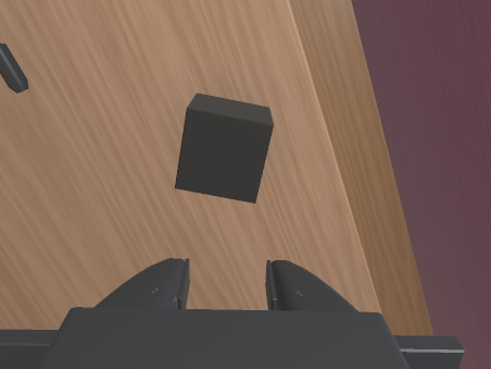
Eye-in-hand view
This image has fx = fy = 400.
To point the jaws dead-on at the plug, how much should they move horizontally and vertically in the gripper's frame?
Move the gripper 16.2 cm to the left and 6.6 cm up.
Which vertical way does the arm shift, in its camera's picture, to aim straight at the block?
Head up to aim at the block.
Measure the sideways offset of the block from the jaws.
0.4 cm to the left, more or less.
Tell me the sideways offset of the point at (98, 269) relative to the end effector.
12.2 cm to the left or so.
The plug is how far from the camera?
28.9 cm from the camera.
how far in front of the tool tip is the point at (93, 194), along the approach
That'd be 17.6 cm.
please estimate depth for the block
Estimated at 26.2 cm.
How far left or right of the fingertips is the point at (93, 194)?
About 11.6 cm to the left.
